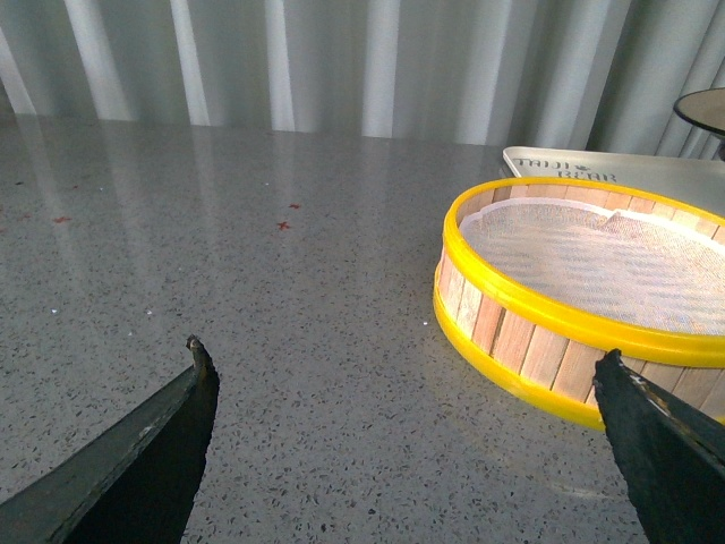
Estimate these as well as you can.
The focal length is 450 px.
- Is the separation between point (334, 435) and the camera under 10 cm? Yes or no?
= No
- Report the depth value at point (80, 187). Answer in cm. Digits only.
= 50.2
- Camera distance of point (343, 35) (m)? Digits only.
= 0.660
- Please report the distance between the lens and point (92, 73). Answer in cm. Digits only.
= 70.4
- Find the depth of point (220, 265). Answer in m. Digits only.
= 0.368
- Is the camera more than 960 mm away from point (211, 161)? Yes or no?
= No
